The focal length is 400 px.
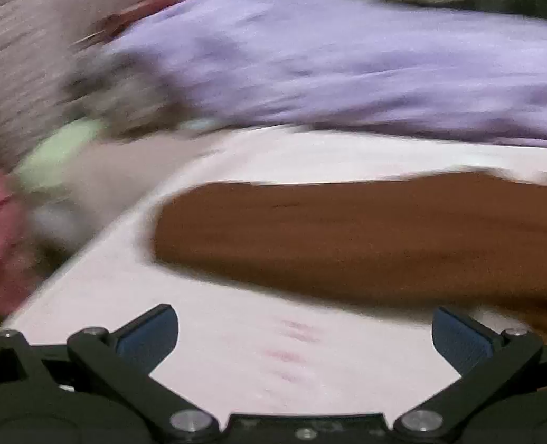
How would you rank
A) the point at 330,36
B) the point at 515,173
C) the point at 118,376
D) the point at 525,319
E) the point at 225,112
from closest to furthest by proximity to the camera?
the point at 118,376
the point at 525,319
the point at 515,173
the point at 225,112
the point at 330,36

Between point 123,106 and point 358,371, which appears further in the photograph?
point 123,106

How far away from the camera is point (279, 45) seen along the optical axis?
0.823 metres

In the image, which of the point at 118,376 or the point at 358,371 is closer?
the point at 118,376

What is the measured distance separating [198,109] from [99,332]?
73.0cm

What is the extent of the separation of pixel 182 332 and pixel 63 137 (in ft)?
2.619

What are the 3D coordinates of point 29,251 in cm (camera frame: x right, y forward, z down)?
(-60.2, 83.8, 7.3)

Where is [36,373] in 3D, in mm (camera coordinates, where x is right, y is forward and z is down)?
(-53, 70, 33)

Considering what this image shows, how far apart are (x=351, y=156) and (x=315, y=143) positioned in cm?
7.7

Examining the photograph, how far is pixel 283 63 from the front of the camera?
0.780 m

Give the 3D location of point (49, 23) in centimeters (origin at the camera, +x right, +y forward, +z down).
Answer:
(-63.7, 86.6, -53.9)

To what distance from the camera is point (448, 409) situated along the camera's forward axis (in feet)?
0.197

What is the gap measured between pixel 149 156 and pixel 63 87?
1.470 feet

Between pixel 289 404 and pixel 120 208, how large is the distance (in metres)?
0.558

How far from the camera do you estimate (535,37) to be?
0.874m

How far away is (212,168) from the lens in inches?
25.15

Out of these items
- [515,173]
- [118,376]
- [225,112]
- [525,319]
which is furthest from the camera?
[225,112]

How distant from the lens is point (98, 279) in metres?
0.446

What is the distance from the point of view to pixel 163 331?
12.1 cm

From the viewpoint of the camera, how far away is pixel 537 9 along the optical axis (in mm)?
2281

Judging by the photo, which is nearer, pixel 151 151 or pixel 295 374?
pixel 295 374

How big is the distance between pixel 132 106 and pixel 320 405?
0.710m

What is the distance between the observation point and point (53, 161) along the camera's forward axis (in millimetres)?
839
